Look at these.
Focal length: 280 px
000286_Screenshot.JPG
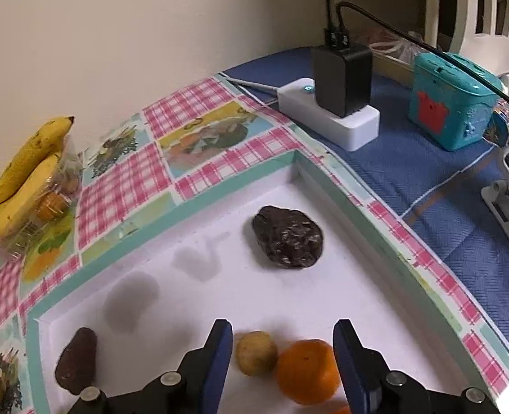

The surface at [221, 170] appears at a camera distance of 25 centimetres.
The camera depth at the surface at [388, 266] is 15 centimetres.
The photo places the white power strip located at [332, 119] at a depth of 24 centimetres.
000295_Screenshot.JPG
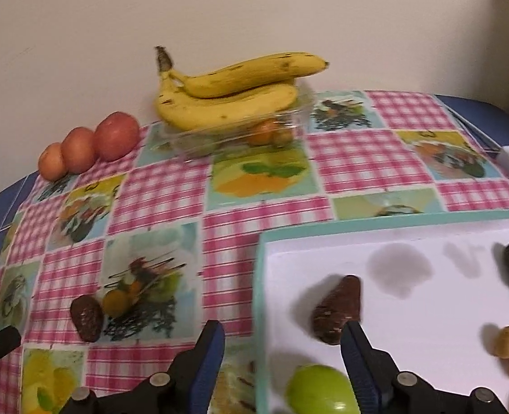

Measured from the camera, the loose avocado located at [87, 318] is 19 centimetres away.
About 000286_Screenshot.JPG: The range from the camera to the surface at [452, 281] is 15 centimetres.
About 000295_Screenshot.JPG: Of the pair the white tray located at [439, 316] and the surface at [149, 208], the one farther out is the surface at [149, 208].
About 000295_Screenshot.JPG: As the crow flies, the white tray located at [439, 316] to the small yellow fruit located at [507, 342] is 6 centimetres.
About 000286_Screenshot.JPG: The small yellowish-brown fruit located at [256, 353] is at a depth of 13 centimetres.
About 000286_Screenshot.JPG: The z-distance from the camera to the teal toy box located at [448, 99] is 19 centimetres.
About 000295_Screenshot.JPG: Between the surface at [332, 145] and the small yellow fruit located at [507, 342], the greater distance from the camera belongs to the surface at [332, 145].
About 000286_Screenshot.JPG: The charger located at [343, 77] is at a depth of 20 centimetres.
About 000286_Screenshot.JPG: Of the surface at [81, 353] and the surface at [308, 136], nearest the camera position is the surface at [81, 353].
